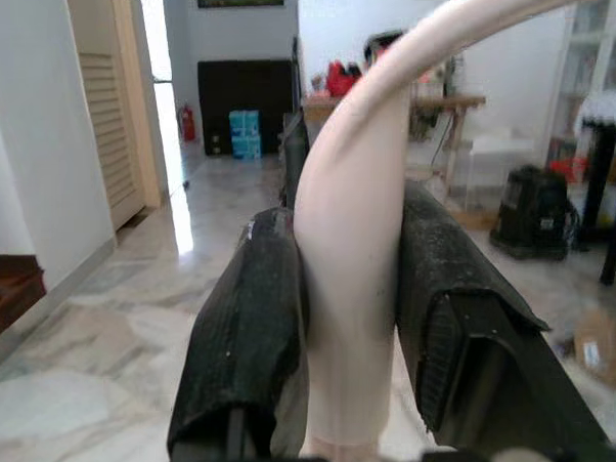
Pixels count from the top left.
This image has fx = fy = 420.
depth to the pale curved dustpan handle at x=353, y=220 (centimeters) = 7
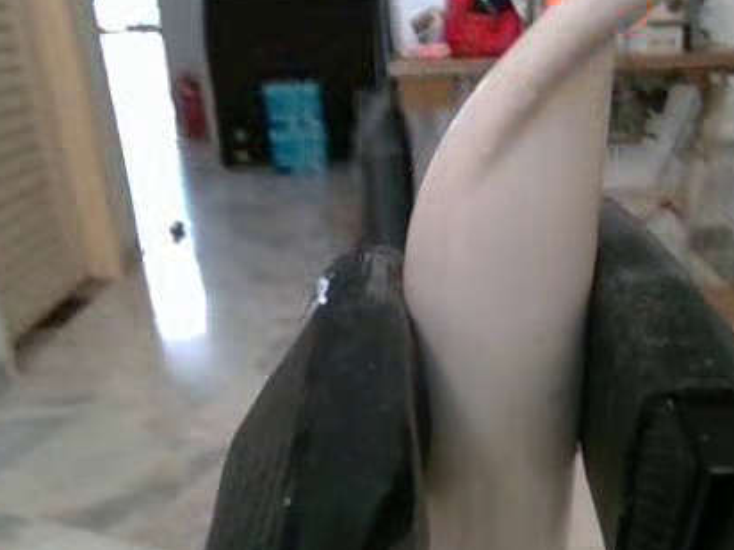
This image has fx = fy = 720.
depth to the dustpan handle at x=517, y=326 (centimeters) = 7
